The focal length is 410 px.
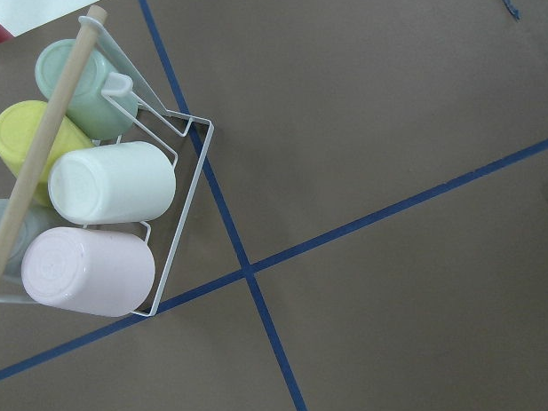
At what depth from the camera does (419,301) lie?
1.392 ft

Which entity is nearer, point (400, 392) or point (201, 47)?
point (400, 392)

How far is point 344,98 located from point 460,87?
132 millimetres

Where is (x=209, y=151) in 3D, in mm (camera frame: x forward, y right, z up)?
(481, -75, 63)

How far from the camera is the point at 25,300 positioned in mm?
317

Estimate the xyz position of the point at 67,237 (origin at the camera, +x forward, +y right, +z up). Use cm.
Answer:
(30.1, -15.0, -2.3)

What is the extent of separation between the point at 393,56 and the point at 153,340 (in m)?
0.420

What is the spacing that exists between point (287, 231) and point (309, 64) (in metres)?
0.203

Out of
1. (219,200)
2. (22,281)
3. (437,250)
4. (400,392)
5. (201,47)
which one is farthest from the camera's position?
(201,47)

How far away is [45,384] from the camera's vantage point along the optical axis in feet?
1.437

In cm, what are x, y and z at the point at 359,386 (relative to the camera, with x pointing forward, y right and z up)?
(41.2, 8.5, -18.2)

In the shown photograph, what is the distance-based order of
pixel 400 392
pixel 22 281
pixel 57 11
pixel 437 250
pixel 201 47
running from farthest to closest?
1. pixel 57 11
2. pixel 201 47
3. pixel 437 250
4. pixel 400 392
5. pixel 22 281

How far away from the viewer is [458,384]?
0.404 meters

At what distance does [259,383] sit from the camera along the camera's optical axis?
0.420 m

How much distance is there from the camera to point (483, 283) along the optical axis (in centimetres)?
42.3

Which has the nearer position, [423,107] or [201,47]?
[423,107]

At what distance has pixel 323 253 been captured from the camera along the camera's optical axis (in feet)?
1.455

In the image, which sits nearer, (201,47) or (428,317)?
(428,317)

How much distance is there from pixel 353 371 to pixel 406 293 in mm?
96

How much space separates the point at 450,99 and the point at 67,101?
39.1 centimetres

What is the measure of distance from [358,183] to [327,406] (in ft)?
0.766

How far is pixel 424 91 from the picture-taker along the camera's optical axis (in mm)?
474

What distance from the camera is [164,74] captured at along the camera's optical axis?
19.99 inches
